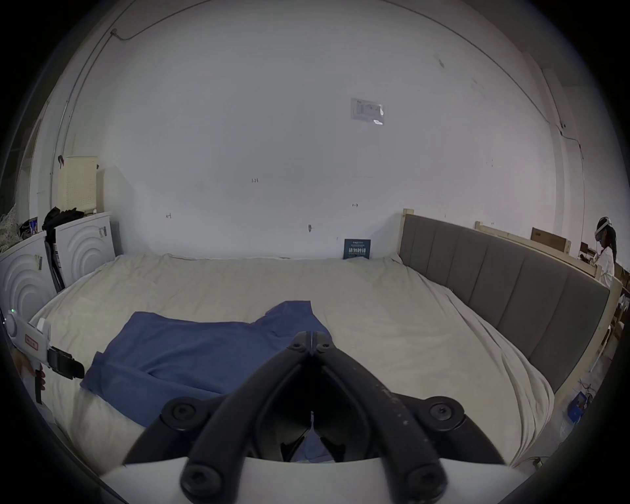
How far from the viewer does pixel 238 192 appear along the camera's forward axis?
1013 mm

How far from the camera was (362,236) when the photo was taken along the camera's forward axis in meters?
1.159

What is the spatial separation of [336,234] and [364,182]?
1.219 feet

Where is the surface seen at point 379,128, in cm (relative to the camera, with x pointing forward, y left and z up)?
(96.8, -40.5, 78.9)

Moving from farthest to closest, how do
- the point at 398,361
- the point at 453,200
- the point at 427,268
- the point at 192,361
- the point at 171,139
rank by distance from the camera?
the point at 453,200
the point at 171,139
the point at 427,268
the point at 398,361
the point at 192,361

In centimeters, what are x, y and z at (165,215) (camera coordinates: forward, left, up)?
(99.2, 102.8, 25.7)

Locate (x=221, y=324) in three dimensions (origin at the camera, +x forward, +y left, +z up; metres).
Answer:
(0.459, 0.264, -0.201)

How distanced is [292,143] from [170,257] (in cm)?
102.8

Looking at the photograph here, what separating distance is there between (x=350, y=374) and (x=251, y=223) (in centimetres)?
110.7

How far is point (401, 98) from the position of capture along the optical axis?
904 mm

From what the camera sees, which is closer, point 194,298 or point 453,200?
point 194,298

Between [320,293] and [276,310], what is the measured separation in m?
0.210

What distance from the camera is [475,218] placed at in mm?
1197

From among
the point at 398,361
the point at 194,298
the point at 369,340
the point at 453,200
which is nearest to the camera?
the point at 398,361

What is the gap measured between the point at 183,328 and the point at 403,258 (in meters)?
1.105

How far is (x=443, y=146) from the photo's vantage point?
1.016 meters

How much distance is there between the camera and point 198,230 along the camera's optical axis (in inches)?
41.27

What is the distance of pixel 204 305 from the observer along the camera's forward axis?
54.4cm

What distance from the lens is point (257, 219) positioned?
1071mm

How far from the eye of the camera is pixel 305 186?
1.045 m

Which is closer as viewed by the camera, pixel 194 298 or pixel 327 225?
pixel 194 298

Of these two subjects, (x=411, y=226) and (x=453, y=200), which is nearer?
(x=411, y=226)

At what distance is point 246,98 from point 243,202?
0.677 m
